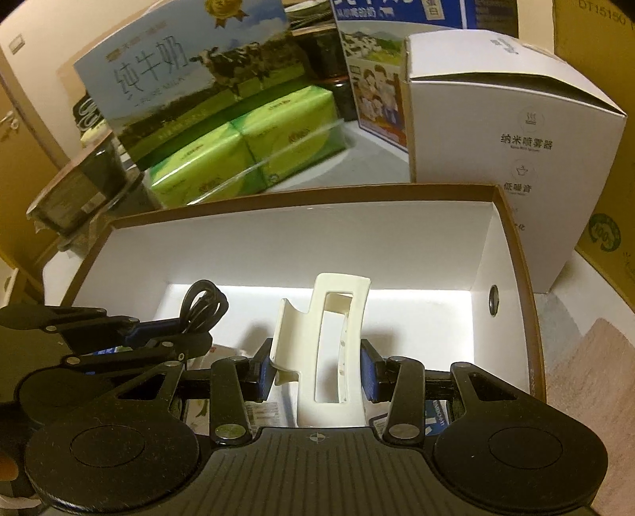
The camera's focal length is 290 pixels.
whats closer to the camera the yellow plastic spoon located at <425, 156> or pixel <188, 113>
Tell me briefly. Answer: I'd need a view that shows the yellow plastic spoon, and this one doesn't.
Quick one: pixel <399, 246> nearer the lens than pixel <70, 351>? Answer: no
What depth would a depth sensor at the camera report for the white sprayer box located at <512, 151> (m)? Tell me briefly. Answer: The depth of the white sprayer box located at <512, 151> is 0.126 metres.
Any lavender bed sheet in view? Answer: no
